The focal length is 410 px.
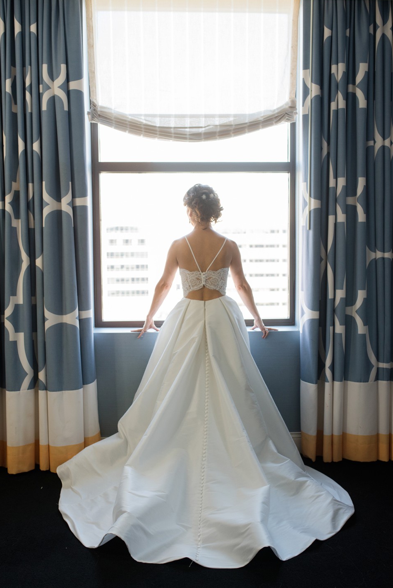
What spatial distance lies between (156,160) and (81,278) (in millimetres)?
940

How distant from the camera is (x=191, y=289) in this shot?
92.4 inches

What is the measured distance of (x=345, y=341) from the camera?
255 cm

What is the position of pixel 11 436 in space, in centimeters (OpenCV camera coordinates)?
(-110, 85, 241)

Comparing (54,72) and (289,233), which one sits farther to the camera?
(289,233)

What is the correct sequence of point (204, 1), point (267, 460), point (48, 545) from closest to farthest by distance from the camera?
point (48, 545), point (267, 460), point (204, 1)

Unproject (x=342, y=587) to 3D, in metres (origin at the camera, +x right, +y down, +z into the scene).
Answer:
(0.55, 1.10, 1.52)

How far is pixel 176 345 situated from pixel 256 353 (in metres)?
0.65

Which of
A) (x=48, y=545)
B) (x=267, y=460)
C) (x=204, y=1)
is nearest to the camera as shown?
(x=48, y=545)

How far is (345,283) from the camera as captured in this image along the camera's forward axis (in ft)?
8.21

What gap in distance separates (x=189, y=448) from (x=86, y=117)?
207 cm

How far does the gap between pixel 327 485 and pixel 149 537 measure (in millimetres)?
1052

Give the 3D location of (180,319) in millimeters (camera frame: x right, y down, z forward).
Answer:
(-93, 145, 2302)

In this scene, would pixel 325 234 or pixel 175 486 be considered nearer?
pixel 175 486

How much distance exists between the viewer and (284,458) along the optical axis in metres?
2.11

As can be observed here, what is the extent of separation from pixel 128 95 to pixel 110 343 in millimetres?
1576

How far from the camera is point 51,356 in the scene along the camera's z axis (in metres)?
2.38

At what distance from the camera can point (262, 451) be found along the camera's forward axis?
2.11 meters

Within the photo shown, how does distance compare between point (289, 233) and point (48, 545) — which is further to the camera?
point (289, 233)

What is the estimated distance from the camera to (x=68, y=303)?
2.40m

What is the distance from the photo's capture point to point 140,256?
276cm

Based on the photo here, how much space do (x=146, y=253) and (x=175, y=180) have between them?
1.72 ft

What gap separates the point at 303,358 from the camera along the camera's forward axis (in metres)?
2.58
